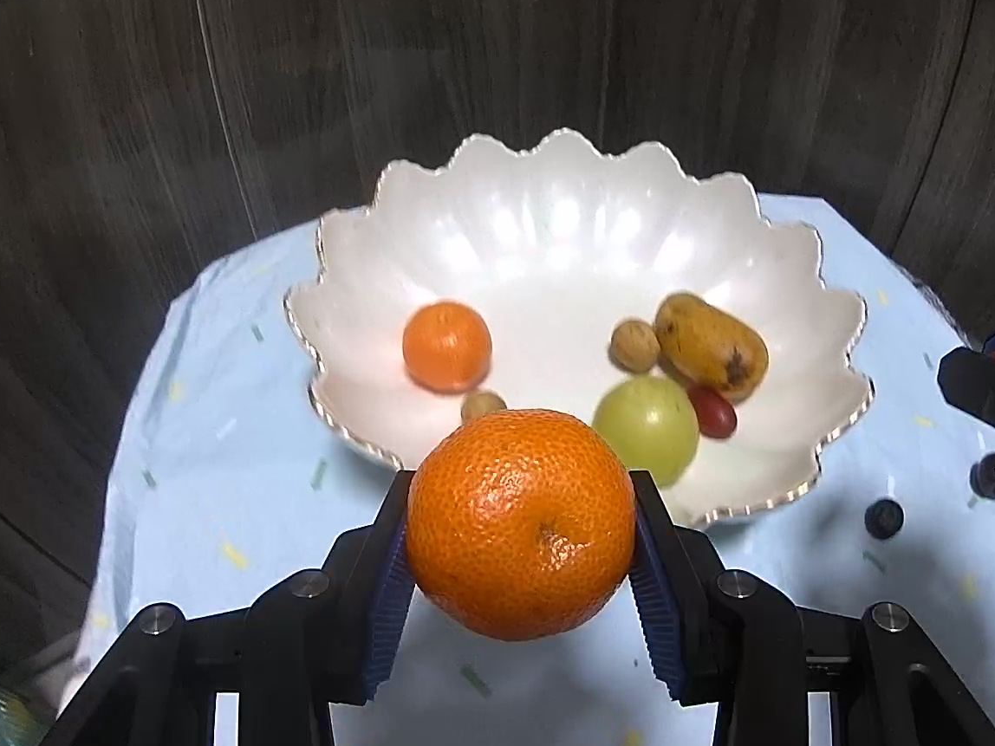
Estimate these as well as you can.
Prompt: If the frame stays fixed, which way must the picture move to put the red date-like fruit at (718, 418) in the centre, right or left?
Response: left

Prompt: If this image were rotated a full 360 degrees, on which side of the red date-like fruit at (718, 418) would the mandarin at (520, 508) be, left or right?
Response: left

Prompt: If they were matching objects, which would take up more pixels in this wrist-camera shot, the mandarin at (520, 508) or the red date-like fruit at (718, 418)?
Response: the mandarin

